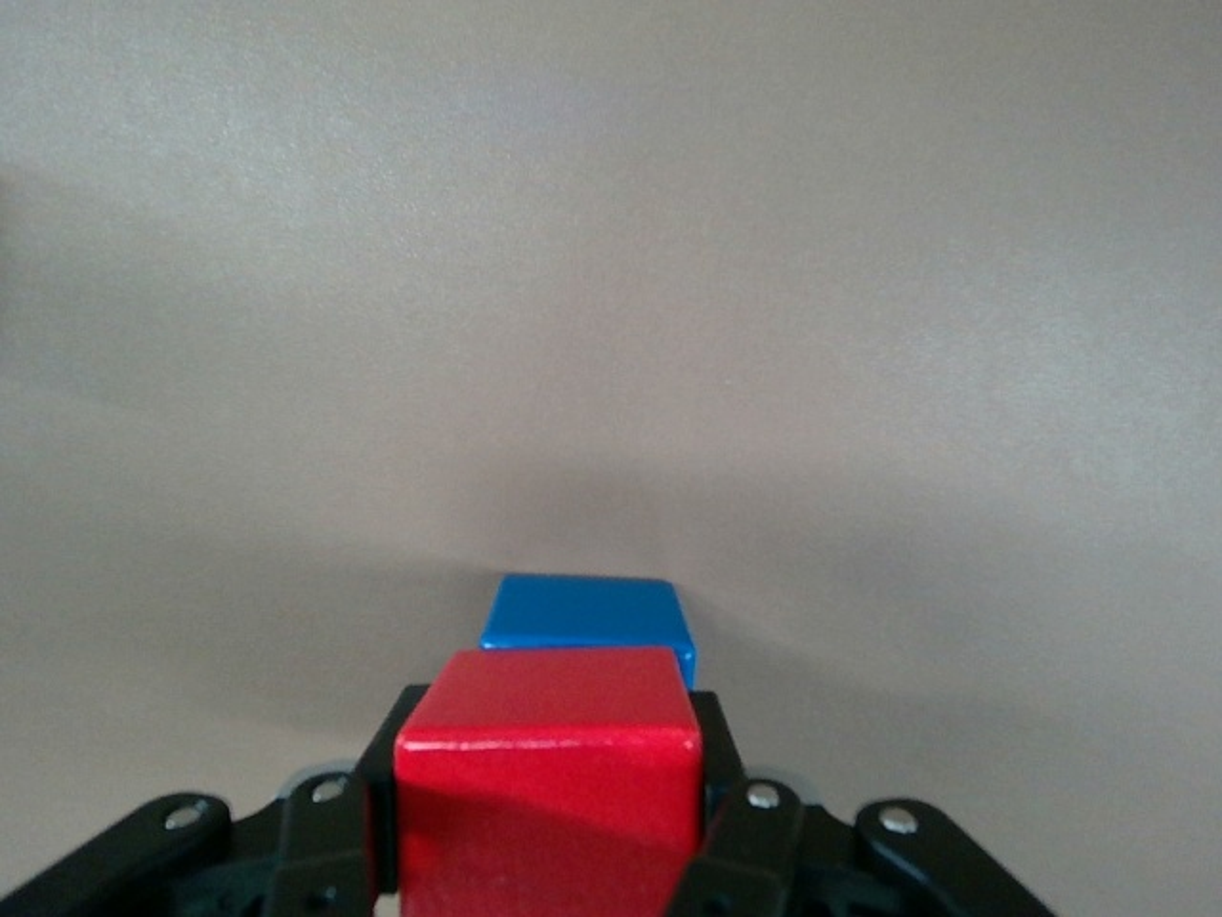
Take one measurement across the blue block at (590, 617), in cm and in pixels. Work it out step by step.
True size ≈ 5.2 cm
Endpoints: (493, 599), (692, 637)
Size in pixels = √((692 − 493)² + (637 − 599)²) = 203 px
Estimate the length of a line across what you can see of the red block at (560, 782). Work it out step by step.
True size ≈ 5.1 cm
Endpoints: (396, 782), (701, 782)
Size in pixels = 701 − 396 = 305 px
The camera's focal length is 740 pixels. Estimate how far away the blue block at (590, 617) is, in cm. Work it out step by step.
Distance = focal length × true size ÷ size in pixels = 740 × 5.2 ÷ 203 = 19.0 cm
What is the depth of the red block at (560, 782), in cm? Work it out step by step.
Distance = focal length × true size ÷ size in pixels = 740 × 5.1 ÷ 305 = 12.4 cm
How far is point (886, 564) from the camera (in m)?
0.214
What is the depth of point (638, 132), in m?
0.194
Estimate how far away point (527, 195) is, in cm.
19.4
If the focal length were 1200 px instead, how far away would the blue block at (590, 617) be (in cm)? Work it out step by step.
Distance = focal length × true size ÷ size in pixels = 1200 × 5.2 ÷ 203 = 30.7 cm
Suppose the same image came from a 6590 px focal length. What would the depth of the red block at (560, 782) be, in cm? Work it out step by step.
Distance = focal length × true size ÷ size in pixels = 6590 × 5.1 ÷ 305 = 110.2 cm
